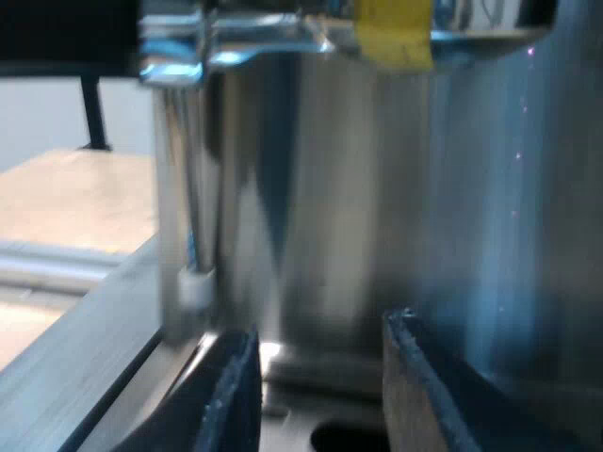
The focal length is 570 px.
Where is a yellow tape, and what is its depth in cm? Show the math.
Position in the image: (392, 28)
Endpoints: (356, 35), (429, 35)
Size in the image = 429 − 356 = 73 px
Physical size ≈ 1.5 cm
Distance from the camera = focal length × physical size / size in the image = 570 × 1.5 / 73 = 11.7 cm
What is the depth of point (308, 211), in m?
0.211
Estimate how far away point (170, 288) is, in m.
0.242
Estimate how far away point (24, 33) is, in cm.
11.0
